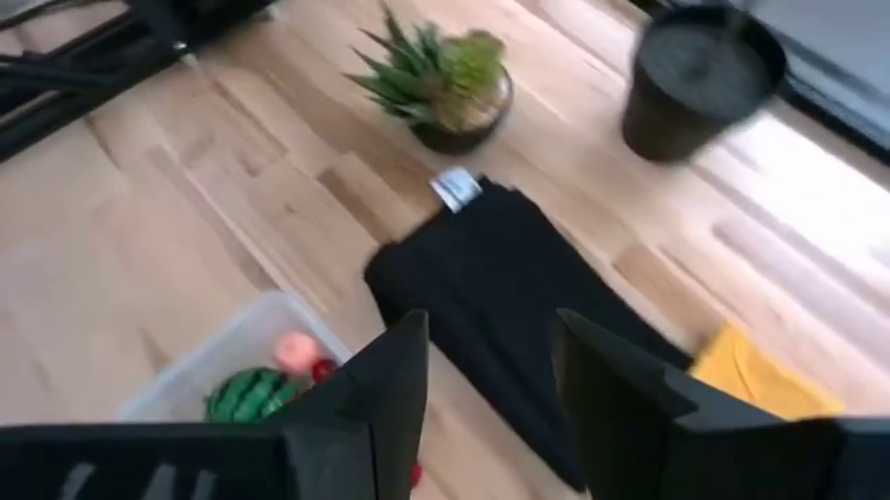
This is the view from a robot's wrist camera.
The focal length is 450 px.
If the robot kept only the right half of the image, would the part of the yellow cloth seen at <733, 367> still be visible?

yes

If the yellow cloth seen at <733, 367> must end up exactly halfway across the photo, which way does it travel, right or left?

left

